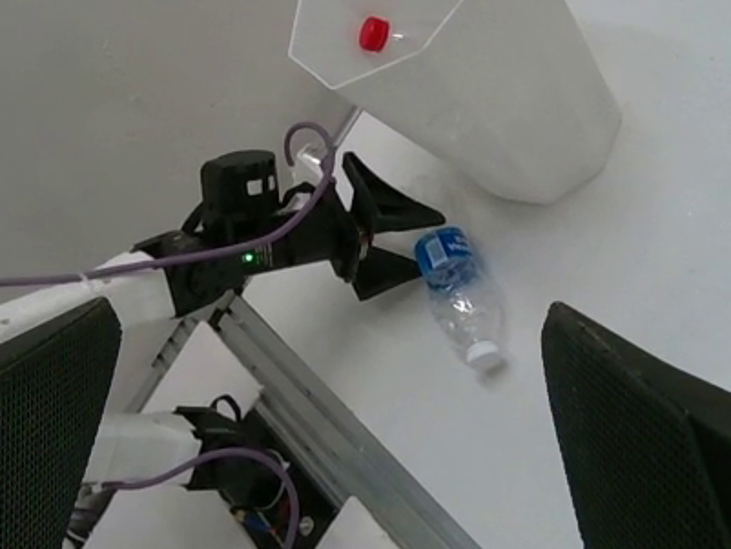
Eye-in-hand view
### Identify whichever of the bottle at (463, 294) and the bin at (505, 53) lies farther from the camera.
bottle

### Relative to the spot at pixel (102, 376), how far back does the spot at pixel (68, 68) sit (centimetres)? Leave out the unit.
66.1

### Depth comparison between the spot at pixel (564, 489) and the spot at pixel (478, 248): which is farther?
spot at pixel (478, 248)

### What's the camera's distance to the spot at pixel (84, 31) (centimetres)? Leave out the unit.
79.4

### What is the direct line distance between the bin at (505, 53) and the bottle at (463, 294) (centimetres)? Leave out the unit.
26.9

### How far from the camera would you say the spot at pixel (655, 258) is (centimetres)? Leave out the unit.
64.4

